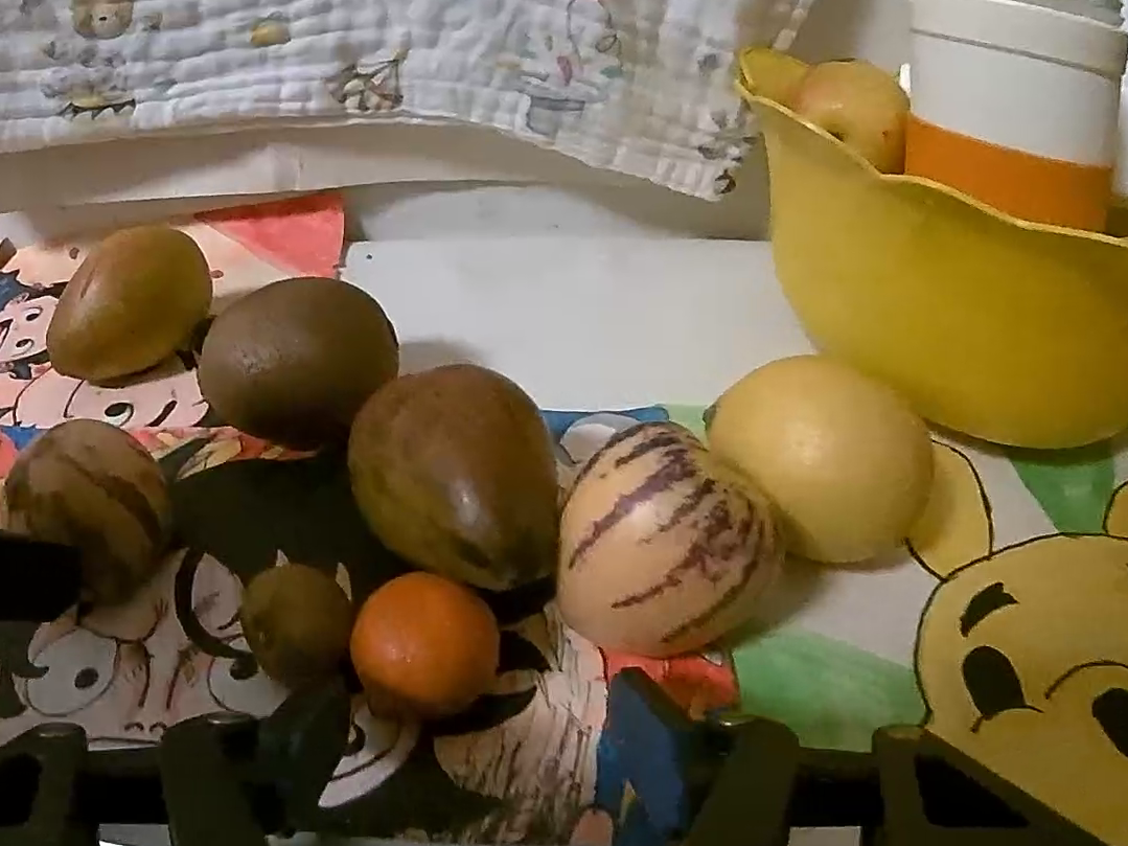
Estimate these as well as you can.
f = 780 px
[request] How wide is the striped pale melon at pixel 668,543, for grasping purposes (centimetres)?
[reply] 4.8 centimetres.
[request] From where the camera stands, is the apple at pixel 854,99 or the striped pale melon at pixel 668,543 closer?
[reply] The striped pale melon.
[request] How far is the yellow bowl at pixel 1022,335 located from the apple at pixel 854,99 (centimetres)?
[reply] 11.2 centimetres.
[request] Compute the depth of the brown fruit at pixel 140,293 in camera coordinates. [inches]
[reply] 10.5 inches.
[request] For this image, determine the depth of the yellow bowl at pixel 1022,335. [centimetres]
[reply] 18.2 centimetres.
